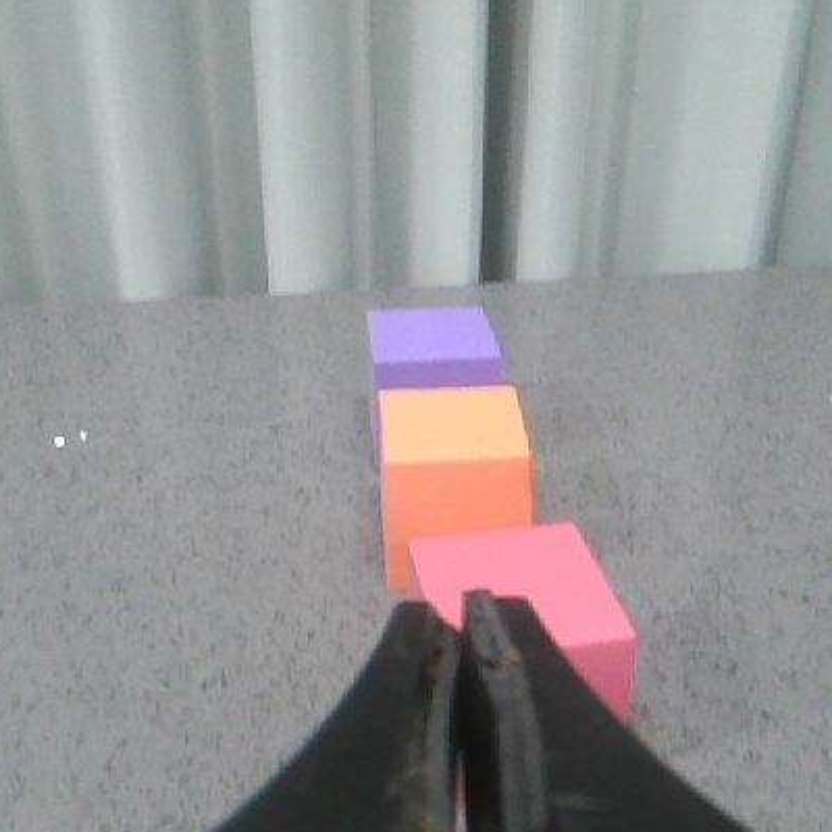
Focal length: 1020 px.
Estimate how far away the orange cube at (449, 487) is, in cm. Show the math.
True size ≈ 5.9 cm
Edges: (381, 490), (531, 484)
Size in the image = sqrt((531 - 381)^2 + (490 - 484)^2) = 150 px
Distance = focal length * true size / size in the image = 1020 * 5.9 / 150 = 40.1 cm
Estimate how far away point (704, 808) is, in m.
0.07
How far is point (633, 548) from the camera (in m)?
0.45
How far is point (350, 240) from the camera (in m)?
0.71
